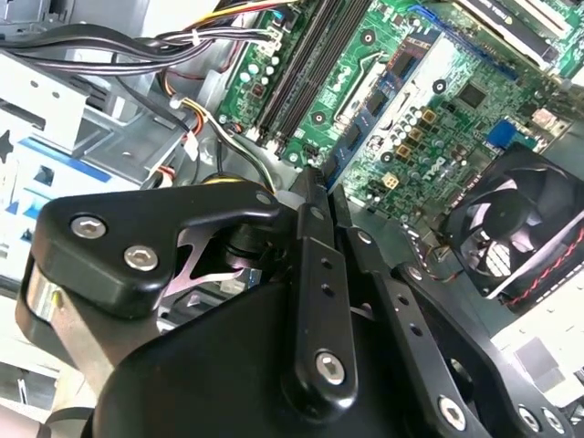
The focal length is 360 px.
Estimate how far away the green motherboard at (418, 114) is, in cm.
30.2
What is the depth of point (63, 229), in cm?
7.2
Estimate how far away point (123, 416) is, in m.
0.051
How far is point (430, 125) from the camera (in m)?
0.324
